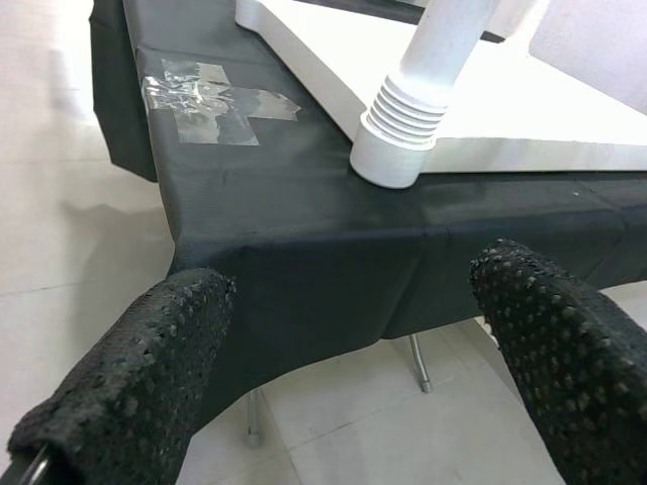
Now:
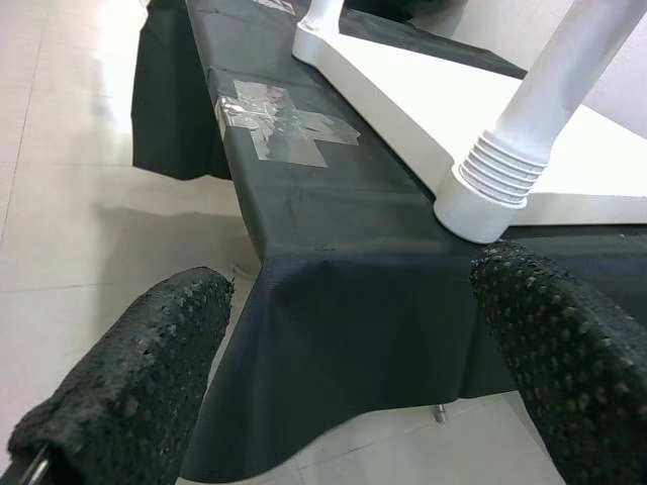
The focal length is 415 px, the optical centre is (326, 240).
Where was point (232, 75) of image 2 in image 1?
[161, 54]
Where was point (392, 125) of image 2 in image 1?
[332, 96]
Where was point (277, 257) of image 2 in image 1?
[193, 246]
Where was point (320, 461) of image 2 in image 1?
[308, 440]
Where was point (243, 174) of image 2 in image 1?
[163, 160]
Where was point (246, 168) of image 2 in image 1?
[166, 153]
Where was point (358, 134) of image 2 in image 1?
[298, 109]
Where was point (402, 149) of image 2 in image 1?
[342, 120]
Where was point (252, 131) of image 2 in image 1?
[176, 113]
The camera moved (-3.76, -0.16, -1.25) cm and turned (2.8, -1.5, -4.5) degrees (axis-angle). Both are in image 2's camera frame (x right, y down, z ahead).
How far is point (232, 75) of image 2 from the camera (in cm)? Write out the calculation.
Match in image 1: (161, 54)
Lens distortion: small
Without the rotation = (161, 54) rotated by (-2.8, 1.5, 4.5) degrees = (191, 68)
Disparity in x = 191 - 232 = -41 px
Pixels from centre = 191 - 326 = -135 px
Depth = (focal length * move right - pixels from centre * move ahead) / disparity = (415 * (-3.76) - (-135) * (-1.25)) / (-41) = (-1560.4 - 168.75) / (-41) = -1729.15 / (-41) = 42.2 cm
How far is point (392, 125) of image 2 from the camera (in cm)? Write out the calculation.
Match in image 1: (332, 96)
Lens distortion: small
Without the rotation = (332, 96) rotated by (-2.8, 1.5, 4.5) degrees = (353, 120)
Disparity in x = 353 - 392 = -39 px
Pixels from centre = 353 - 326 = 27 px
Depth = (focal length * move right - pixels from centre * move ahead) / disparity = (415 * (-3.76) - 27 * (-1.25)) / (-39) = (-1560.4 - (-33.75)) / (-39) = -1526.65 / (-39) = 39.1 cm
